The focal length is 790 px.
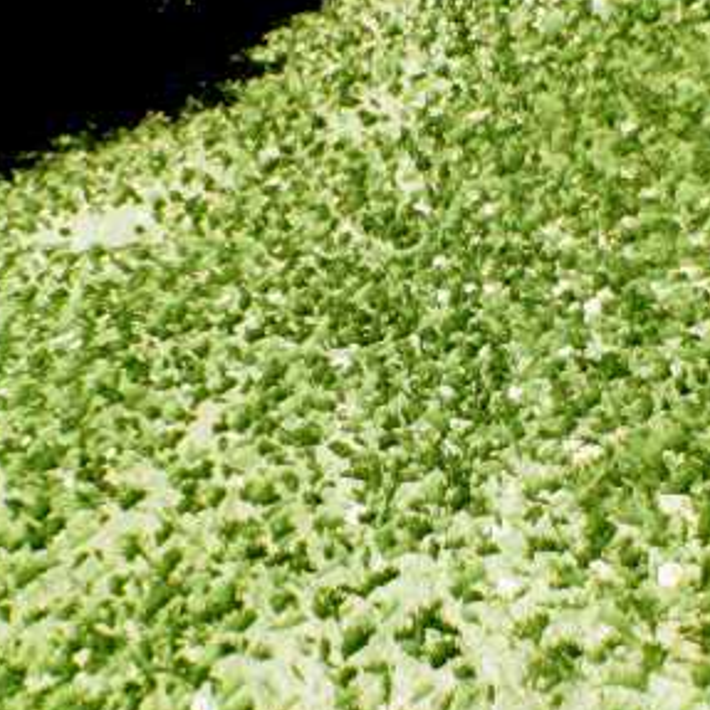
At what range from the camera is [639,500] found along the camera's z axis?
2.42 meters

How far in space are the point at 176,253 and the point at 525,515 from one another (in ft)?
11.3

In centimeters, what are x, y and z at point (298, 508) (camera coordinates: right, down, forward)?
(-20, 59, 309)

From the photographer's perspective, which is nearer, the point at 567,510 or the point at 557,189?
the point at 567,510

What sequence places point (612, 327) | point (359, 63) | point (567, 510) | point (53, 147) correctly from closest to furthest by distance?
point (567, 510)
point (612, 327)
point (359, 63)
point (53, 147)

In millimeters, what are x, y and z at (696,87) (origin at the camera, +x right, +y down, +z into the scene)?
(1879, -1466, 4144)

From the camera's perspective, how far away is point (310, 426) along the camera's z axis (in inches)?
132

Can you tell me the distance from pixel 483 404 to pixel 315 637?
1090 millimetres

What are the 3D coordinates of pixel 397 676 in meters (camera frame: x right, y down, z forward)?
(0.13, 0.94, 2.32)

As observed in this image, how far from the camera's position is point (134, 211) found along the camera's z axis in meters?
6.10

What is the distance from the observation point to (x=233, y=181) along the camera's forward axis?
576cm

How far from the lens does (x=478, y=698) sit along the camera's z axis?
2191mm

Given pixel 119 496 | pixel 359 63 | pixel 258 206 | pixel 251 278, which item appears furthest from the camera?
pixel 359 63

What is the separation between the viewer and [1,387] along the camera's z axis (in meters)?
4.85

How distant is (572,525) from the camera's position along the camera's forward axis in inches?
99.4

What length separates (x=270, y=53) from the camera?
7.60 m

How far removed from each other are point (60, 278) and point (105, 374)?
4.83 ft

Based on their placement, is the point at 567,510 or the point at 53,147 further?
the point at 53,147

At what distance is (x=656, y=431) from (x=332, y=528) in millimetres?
1205

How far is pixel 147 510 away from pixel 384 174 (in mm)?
2548

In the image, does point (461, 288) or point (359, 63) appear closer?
point (461, 288)

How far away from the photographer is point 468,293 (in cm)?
361

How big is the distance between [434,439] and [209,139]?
4117 millimetres
